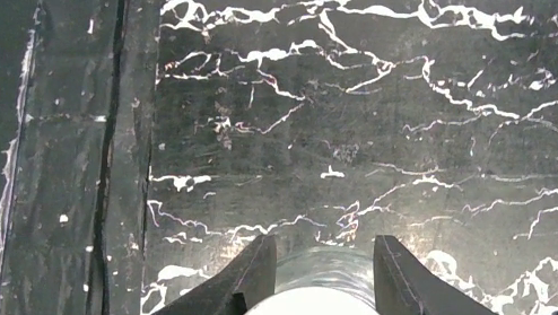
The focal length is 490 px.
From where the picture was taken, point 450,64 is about 14 in away.
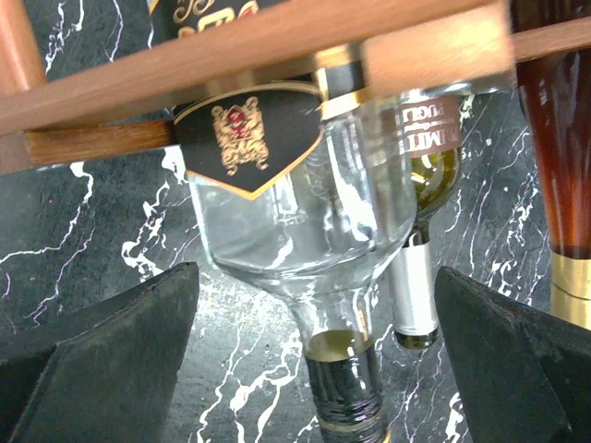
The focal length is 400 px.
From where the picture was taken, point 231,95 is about 4 in away.
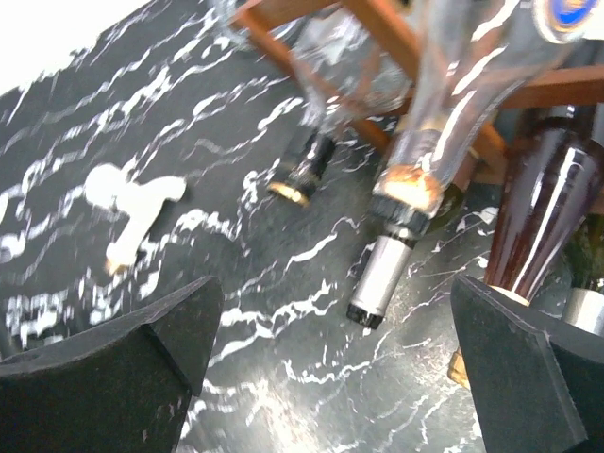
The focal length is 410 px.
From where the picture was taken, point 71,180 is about 18 in away.
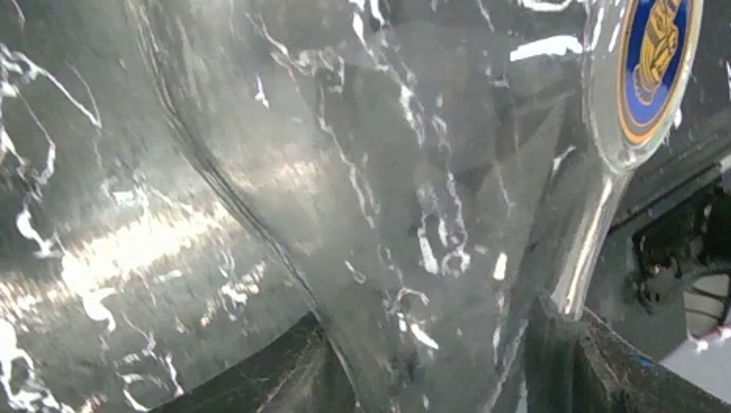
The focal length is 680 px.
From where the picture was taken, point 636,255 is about 19 in away.
